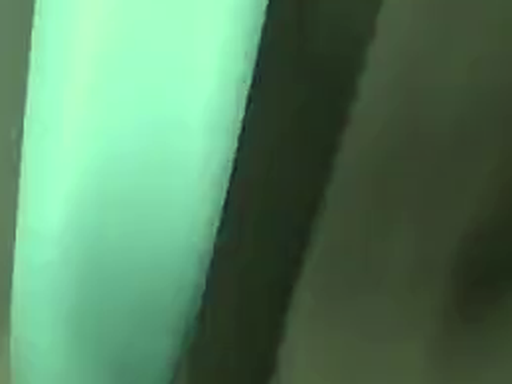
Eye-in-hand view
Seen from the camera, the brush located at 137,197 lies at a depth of 5.4 in.
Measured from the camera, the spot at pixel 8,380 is 8.3 in away.
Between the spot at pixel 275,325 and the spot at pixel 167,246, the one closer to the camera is the spot at pixel 167,246.
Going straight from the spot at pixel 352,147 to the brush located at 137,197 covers 3.1 in.
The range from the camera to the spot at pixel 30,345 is 5.7 in.
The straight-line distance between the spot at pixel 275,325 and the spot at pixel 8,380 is 3.1 in.
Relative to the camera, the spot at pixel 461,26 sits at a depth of 7.7 in.
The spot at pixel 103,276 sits 5.5 in from the camera.
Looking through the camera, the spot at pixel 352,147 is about 7.9 in away.
